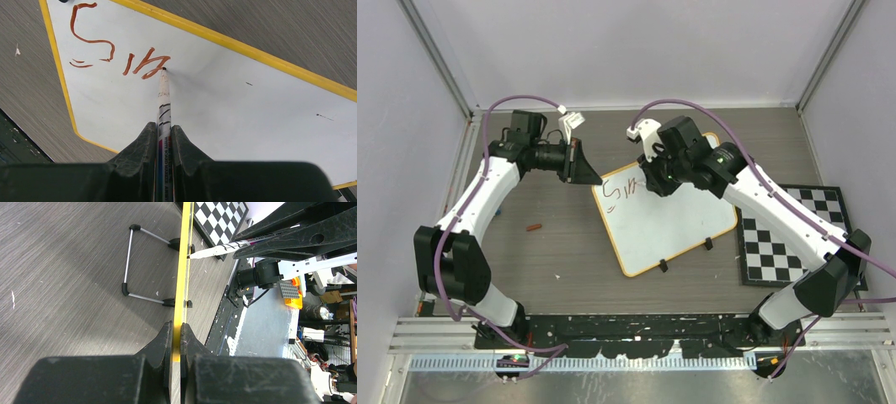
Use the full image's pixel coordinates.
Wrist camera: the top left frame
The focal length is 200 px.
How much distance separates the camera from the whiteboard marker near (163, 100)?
Around 15.2 centimetres
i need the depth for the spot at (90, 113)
Around 27.8 centimetres
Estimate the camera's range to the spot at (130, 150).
Around 9.2 centimetres
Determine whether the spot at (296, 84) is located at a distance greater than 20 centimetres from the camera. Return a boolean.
False
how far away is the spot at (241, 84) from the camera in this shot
Around 17.6 centimetres
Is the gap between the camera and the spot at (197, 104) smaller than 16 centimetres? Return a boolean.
False
